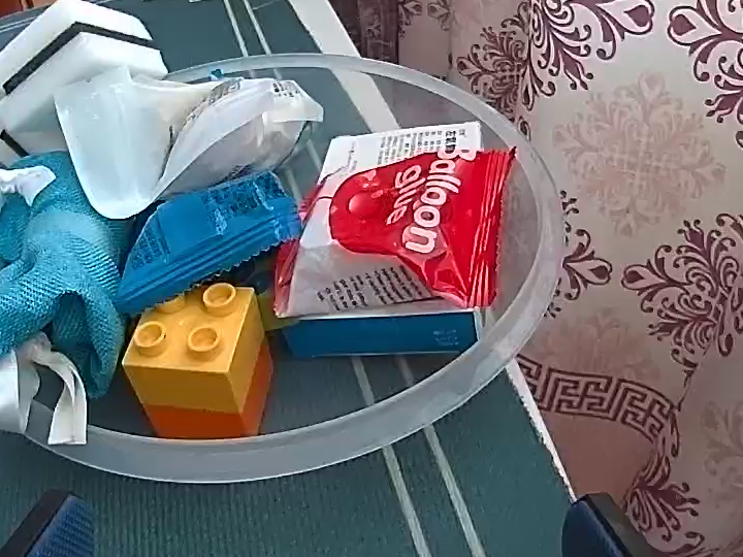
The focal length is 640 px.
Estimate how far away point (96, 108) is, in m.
0.18
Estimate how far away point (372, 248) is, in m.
0.17
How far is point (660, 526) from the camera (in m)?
0.22
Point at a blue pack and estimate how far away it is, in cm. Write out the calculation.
Location: (194, 236)
Endpoints: (123, 272), (286, 192)
Size in pixels = sqrt((286 - 123)**2 + (272 - 192)**2) = 182 px
Physical size ~ 5.1 cm
Distance = focal length * physical size / size in pixels = 640 * 5.1 / 182 = 17.9 cm
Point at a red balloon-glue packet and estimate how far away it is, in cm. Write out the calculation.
Location: (400, 218)
Endpoints: (305, 223), (502, 214)
Size in pixels = sqrt((502 - 305)**2 + (223 - 214)**2) = 197 px
Physical size ~ 5.6 cm
Distance = focal length * physical size / size in pixels = 640 * 5.6 / 197 = 18.2 cm
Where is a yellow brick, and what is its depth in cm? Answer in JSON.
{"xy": [194, 348], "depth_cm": 16.3}
